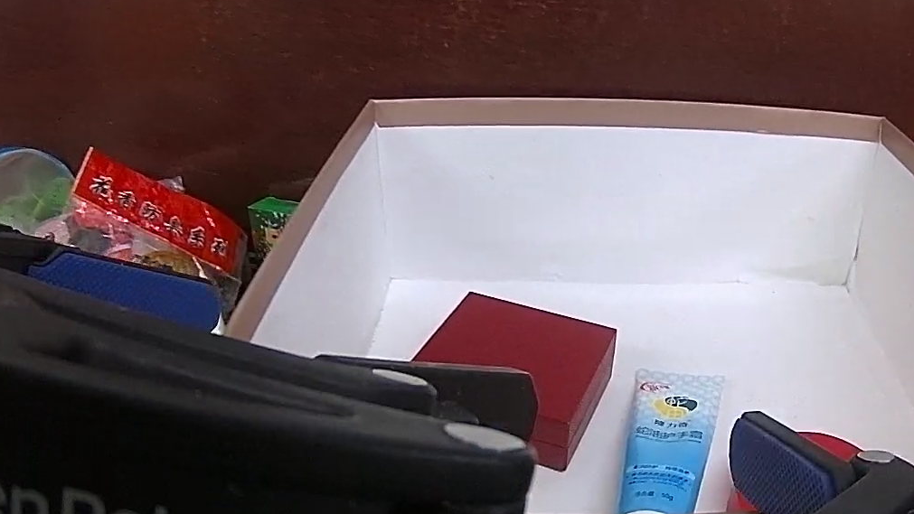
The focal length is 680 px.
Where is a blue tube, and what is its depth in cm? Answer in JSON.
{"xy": [673, 413], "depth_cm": 30.5}
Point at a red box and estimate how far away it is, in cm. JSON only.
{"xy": [568, 356], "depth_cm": 30.9}
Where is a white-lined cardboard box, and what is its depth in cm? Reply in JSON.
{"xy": [794, 254], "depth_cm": 39.4}
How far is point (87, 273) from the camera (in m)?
0.14
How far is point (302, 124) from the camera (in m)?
0.38
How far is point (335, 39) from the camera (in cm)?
35.6
